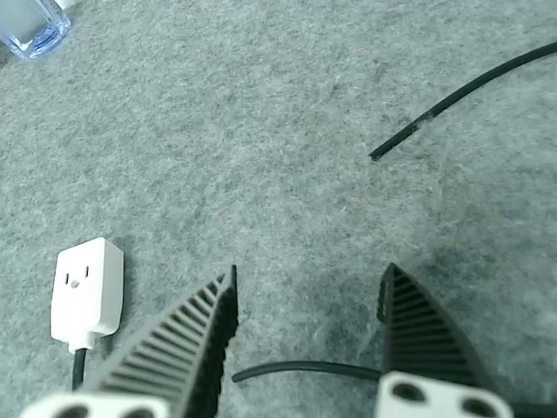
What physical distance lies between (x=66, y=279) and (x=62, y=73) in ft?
0.596

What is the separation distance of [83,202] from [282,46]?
147 mm

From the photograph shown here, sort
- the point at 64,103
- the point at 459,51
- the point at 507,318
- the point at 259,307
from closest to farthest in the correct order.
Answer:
the point at 507,318, the point at 259,307, the point at 459,51, the point at 64,103

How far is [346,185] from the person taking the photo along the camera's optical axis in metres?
0.185

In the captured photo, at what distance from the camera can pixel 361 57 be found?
0.704ft

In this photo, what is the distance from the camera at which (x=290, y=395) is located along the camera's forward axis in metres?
0.154

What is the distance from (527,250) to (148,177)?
18.6 cm

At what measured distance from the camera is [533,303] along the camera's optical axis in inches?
5.70

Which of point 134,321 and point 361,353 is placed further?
point 134,321

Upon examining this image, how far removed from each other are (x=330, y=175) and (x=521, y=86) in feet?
0.314

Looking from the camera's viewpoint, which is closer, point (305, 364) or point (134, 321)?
point (305, 364)

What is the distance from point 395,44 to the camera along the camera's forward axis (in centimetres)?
21.1

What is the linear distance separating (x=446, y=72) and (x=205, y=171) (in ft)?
0.433

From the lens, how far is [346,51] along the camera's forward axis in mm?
219

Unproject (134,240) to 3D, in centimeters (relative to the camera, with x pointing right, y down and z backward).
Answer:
(-7.4, 1.6, -20.5)

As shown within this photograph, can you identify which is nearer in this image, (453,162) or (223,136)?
(453,162)

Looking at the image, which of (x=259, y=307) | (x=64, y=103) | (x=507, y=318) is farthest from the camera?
(x=64, y=103)

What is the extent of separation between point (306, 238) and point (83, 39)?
0.249m

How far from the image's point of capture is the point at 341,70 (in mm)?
214

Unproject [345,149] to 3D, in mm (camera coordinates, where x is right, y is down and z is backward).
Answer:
(34, -30, -193)

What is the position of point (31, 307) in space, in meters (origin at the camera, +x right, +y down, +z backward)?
(-0.128, 0.051, -0.205)

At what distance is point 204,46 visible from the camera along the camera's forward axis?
25.6 cm

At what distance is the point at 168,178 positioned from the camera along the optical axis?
0.217 metres
